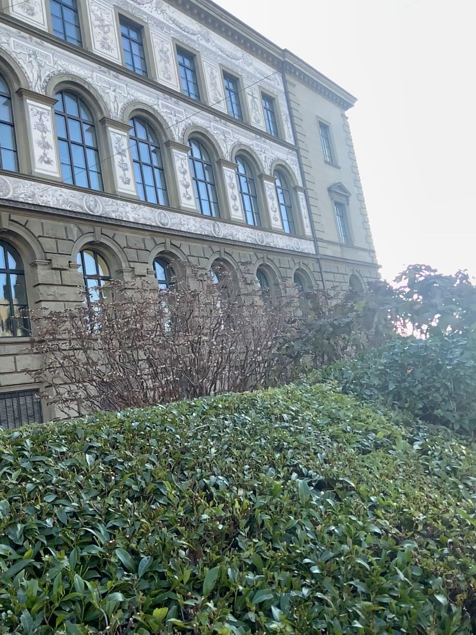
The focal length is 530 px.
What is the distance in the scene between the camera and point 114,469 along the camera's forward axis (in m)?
1.85

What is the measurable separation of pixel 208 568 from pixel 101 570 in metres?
0.28

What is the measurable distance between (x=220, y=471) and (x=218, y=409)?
0.79m

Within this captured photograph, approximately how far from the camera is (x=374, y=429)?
290 centimetres

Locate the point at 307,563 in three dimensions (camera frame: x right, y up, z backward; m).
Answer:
(0.21, -0.74, -1.54)

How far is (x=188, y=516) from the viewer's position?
1656mm

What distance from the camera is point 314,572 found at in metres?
1.51

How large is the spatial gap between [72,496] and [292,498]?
773 mm

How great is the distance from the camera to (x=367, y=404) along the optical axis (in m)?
3.40

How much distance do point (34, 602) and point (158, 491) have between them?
60cm

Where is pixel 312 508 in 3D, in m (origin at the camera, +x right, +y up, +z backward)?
(0.27, -0.70, -1.85)

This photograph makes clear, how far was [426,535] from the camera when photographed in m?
1.89

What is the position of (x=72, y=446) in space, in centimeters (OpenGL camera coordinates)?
(-61, -50, -195)

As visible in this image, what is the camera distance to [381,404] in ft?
11.4

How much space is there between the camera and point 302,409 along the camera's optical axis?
9.65 feet

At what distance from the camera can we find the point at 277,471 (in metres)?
2.09

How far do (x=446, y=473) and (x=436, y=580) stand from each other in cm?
100
